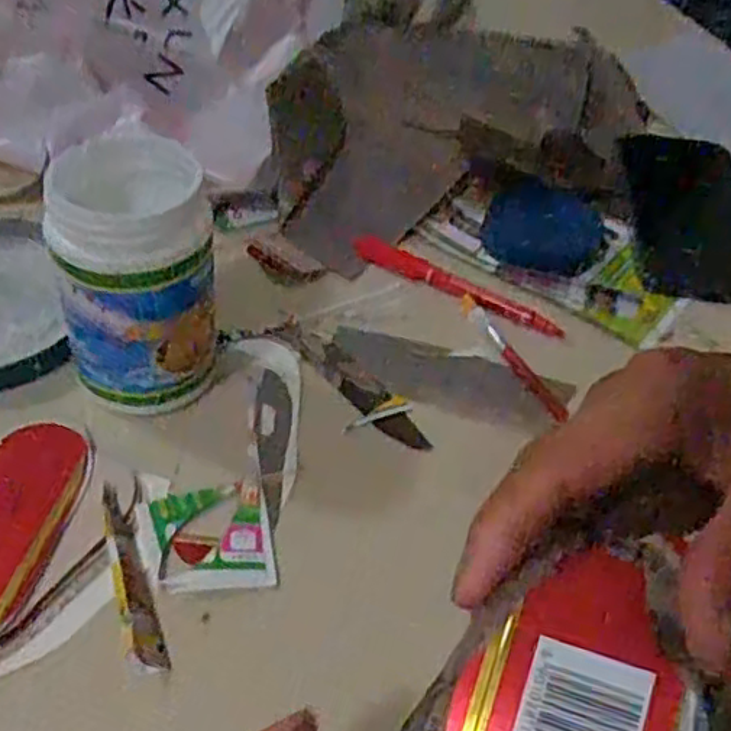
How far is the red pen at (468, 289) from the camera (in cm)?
48.0
